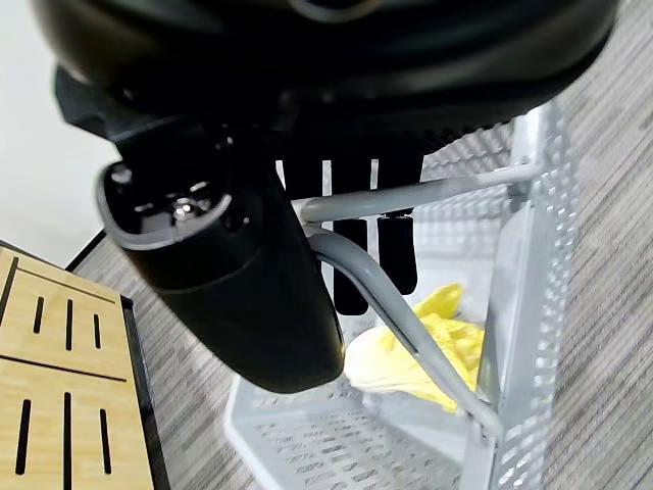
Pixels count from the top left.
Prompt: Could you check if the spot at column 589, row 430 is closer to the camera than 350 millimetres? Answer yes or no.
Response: No.

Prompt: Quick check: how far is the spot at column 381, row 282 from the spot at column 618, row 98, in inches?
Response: 38.4 inches.

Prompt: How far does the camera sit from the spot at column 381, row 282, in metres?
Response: 0.100 metres.

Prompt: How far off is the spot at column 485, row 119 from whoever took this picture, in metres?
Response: 0.060 metres.

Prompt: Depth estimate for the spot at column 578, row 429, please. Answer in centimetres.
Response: 47.7 centimetres.

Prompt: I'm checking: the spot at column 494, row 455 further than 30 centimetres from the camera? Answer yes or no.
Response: No.

